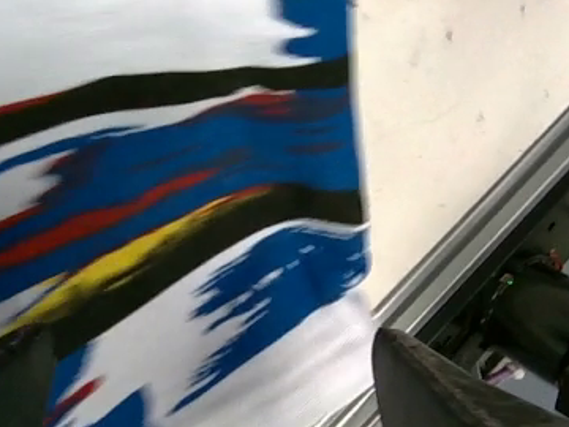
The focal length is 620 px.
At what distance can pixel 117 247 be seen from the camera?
0.539 feet

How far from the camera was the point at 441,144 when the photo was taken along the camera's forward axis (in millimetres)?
305

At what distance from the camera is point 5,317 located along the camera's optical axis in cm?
15.1

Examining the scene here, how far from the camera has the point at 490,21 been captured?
290mm

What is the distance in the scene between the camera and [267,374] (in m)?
0.190

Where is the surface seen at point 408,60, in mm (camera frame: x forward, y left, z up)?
(265, -50, 62)

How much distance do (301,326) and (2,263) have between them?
0.091 meters

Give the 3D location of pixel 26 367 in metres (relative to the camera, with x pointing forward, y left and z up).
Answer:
(0.125, 0.055, -0.033)

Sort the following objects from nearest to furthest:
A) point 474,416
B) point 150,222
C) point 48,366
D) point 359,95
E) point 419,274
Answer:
point 474,416 → point 48,366 → point 150,222 → point 359,95 → point 419,274

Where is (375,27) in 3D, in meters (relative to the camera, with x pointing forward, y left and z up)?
(0.245, -0.034, 0.070)

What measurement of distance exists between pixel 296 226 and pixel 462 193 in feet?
0.561

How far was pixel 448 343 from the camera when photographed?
1.274 feet

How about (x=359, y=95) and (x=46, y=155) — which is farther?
(x=359, y=95)

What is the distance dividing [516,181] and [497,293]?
69mm

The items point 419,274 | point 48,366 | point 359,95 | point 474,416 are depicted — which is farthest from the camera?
point 419,274

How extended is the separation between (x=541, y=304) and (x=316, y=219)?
9.09 inches

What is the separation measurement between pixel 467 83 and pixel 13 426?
247mm

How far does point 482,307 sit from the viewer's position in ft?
1.282

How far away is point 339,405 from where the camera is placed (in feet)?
0.634

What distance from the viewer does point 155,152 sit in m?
0.159

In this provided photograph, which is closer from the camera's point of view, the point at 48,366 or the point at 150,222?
the point at 48,366

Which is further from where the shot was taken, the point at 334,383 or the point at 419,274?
the point at 419,274

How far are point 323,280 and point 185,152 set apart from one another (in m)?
0.062
